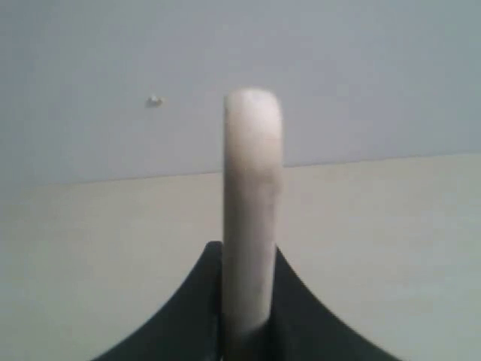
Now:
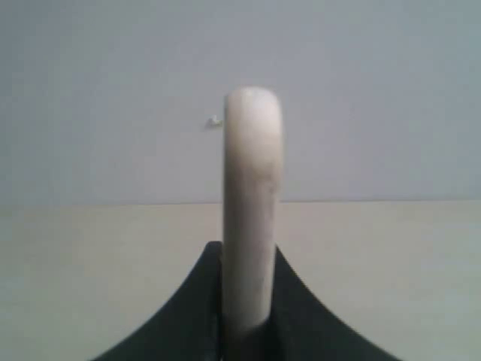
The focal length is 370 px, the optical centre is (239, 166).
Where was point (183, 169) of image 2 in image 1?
[137, 149]
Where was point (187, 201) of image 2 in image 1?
[146, 179]
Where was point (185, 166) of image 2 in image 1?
[138, 146]
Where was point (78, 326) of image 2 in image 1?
[35, 291]
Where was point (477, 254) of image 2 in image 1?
[383, 210]
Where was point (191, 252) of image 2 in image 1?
[141, 223]
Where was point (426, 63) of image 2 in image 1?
[334, 37]
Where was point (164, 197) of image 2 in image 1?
[124, 176]
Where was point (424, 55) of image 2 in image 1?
[331, 29]
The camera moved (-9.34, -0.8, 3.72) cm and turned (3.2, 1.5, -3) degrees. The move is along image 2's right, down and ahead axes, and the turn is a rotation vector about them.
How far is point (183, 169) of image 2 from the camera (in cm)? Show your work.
Same point in image 1: (137, 149)
Lens distortion: small
Corrected for the turn = (137, 149) rotated by (-3.2, -1.5, 3) degrees = (127, 164)
Shift in x = 127 − 183 = -56 px
Pixels from centre = 127 − 239 = -112 px
Depth = (focal length × move right − pixels from centre × move ahead) / shift = (370 × (-9.34) − (-112) × 3.72) / (-56) = (-3455.8 − (-416.64)) / (-56) = -3039.16 / (-56) = 54.3 cm
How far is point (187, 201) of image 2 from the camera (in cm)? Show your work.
Same point in image 1: (146, 179)
Lens distortion: small
Corrected for the turn = (146, 179) rotated by (-3.2, -1.5, 3) degrees = (134, 195)
Shift in x = 134 − 187 = -53 px
Pixels from centre = 134 − 239 = -105 px
Depth = (focal length × move right − pixels from centre × move ahead) / shift = (370 × (-9.34) − (-105) × 3.72) / (-53) = (-3455.8 − (-390.6)) / (-53) = -3065.2 / (-53) = 57.8 cm
